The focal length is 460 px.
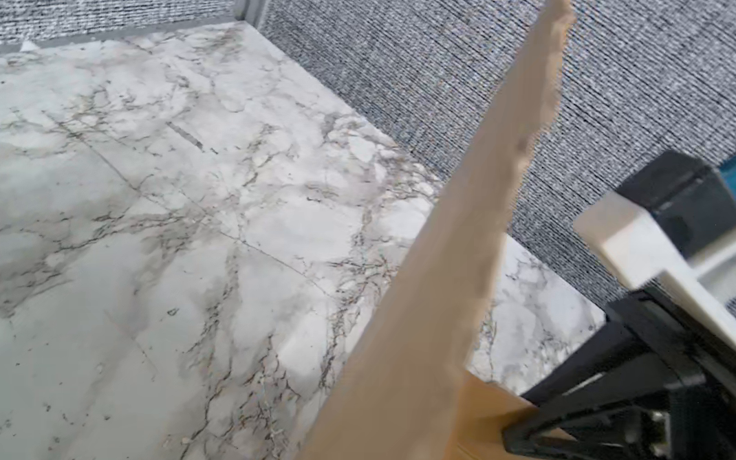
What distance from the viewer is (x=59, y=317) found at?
258 millimetres

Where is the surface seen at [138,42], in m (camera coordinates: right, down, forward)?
(-0.261, -0.197, 0.522)

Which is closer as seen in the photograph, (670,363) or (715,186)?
(715,186)

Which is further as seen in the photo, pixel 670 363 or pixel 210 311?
pixel 210 311

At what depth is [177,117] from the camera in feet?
1.521

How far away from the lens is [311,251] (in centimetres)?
43.1

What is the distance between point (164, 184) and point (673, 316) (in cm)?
36.2

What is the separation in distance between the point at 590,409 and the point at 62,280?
31.4cm

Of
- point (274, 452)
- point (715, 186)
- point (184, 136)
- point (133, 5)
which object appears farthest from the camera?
point (133, 5)

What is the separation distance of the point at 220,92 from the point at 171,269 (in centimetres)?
27.2

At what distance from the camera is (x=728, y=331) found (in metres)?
0.215

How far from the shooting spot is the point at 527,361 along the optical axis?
0.492 metres

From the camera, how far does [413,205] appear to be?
58.9cm

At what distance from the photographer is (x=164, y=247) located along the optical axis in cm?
34.2

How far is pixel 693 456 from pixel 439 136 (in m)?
0.554

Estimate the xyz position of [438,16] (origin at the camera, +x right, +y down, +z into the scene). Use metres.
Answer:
(0.086, -0.260, 0.687)

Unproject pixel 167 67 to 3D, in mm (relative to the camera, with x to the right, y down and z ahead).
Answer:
(-226, -168, 518)

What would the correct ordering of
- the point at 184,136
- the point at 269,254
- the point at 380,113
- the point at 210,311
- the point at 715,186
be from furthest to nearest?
the point at 380,113
the point at 184,136
the point at 269,254
the point at 210,311
the point at 715,186

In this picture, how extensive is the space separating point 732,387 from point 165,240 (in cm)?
34.4

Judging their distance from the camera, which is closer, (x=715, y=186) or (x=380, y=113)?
(x=715, y=186)

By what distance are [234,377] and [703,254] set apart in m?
0.252

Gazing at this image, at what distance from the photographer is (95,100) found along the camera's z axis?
1.369ft

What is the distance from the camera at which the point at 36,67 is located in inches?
15.99
